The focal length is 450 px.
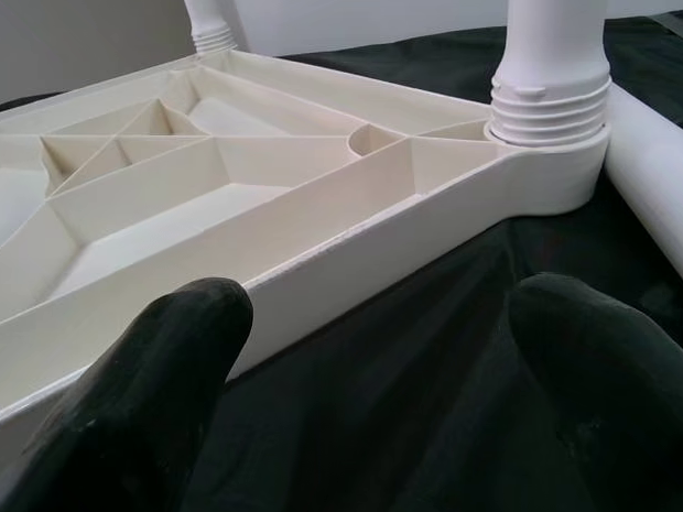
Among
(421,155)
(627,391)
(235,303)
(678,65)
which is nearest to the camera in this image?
(627,391)

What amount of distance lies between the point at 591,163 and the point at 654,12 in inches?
12.51

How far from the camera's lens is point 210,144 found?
0.26m

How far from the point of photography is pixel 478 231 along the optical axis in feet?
0.60

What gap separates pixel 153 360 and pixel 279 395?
8.4cm

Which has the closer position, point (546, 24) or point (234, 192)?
point (546, 24)

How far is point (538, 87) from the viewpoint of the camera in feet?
0.55

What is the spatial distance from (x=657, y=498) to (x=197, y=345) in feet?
0.23

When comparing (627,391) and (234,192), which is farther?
(234,192)

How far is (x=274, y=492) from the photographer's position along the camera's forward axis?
4.65 inches

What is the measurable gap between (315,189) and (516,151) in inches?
3.24

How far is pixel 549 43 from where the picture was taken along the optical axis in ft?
0.53

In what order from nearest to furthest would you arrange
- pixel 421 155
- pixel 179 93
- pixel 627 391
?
1. pixel 627 391
2. pixel 421 155
3. pixel 179 93

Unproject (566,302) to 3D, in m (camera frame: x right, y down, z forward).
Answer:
(0.041, 0.008, 0.080)

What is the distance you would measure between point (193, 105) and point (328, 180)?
1.001ft

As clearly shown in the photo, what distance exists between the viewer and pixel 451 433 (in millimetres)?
123

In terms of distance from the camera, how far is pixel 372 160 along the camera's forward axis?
7.81 inches

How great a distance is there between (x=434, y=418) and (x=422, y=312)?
4.3cm

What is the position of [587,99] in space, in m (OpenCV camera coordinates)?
(0.093, -0.059, 0.167)

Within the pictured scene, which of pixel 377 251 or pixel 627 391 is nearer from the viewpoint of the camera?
pixel 627 391

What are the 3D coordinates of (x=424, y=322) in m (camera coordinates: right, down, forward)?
(0.029, 0.023, 0.157)

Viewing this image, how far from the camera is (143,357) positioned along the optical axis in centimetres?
6.6

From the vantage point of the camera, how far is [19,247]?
20.5 centimetres
